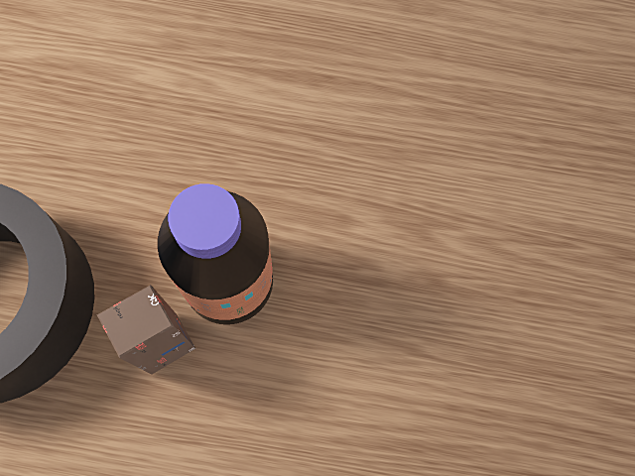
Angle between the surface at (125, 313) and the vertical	90 deg
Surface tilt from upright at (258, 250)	31 deg
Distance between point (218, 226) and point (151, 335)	2.6 in
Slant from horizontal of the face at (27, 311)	0 deg
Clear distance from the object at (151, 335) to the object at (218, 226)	0.4 in
